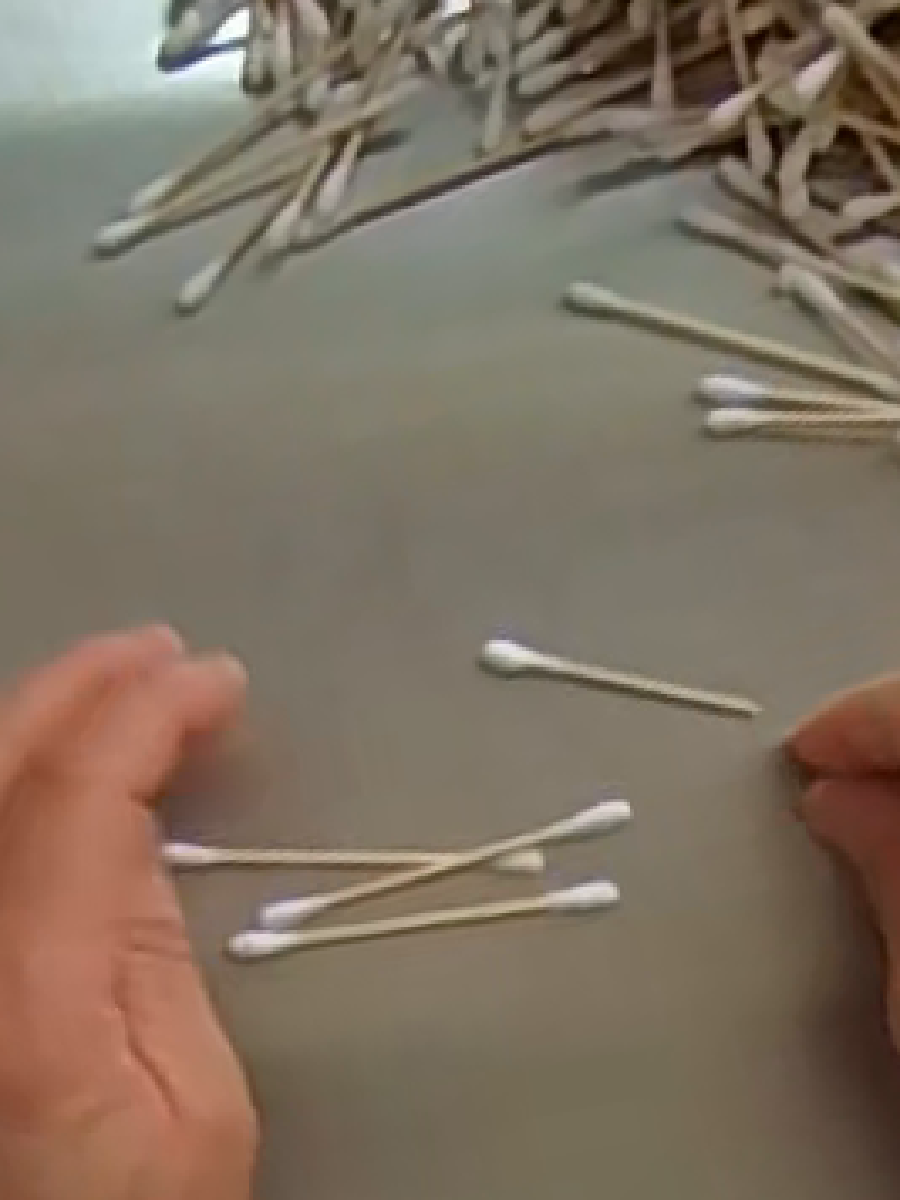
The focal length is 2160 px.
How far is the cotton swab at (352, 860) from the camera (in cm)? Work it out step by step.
Edges: (163, 855), (545, 862)
Actual span ≈ 7.2 cm
Span in the image = √((545 - 163)² + (862 - 855)²) = 382 px
Distance = focal length × actual span / span in the image = 2160 × 7.2 / 382 = 40.7 cm
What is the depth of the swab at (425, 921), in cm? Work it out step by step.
Edges: (223, 949), (622, 892)
Actual span ≈ 7.6 cm
Span in the image = √((622 - 223)² + (949 - 892)²) = 403 px
Distance = focal length × actual span / span in the image = 2160 × 7.6 / 403 = 40.7 cm
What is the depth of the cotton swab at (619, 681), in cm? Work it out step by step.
Edges: (480, 652), (761, 709)
Actual span ≈ 5.6 cm
Span in the image = √((761 - 480)² + (709 - 652)²) = 287 px
Distance = focal length × actual span / span in the image = 2160 × 5.6 / 287 = 42.1 cm
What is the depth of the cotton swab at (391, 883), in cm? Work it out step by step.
Edges: (256, 923), (633, 808)
Actual span ≈ 7.4 cm
Span in the image = √((633 - 256)² + (923 - 808)²) = 394 px
Distance = focal length × actual span / span in the image = 2160 × 7.4 / 394 = 40.6 cm
